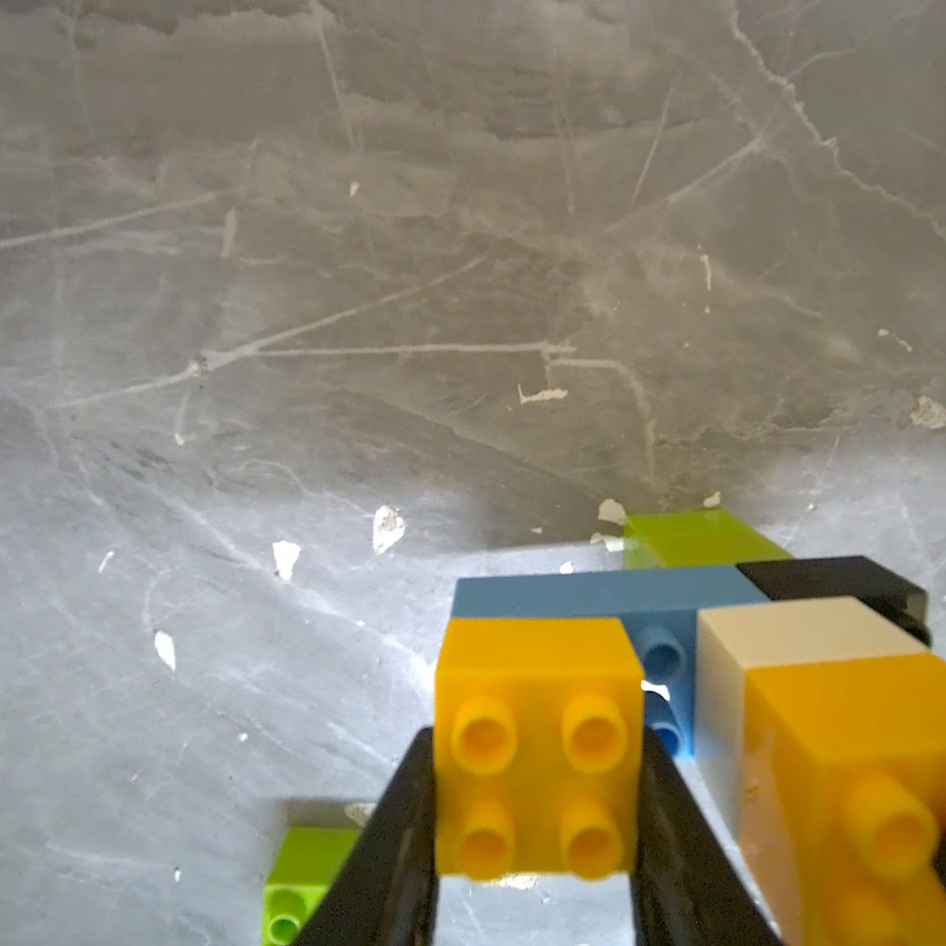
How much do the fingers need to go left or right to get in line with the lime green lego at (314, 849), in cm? left by 6.4
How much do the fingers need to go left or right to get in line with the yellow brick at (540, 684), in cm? right by 0.2
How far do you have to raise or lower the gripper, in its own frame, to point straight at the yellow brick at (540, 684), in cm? up by 2.4
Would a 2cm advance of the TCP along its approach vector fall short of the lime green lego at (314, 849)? yes
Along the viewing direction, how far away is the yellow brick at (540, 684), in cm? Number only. 7.9
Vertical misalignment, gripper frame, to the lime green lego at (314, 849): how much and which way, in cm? down by 8.3
